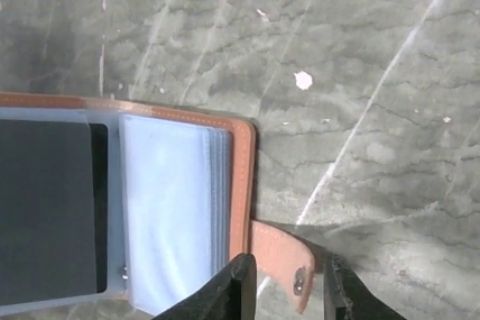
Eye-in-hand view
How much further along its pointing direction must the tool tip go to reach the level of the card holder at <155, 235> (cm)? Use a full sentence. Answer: Ignoring sideways offset, the card holder at <155, 235> is ahead of the fingertips along the approach axis by 5.3 centimetres.
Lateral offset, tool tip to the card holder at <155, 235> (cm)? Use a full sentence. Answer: The arm's lateral step to align the jaws with the card holder at <155, 235> is 6.6 centimetres to the left.
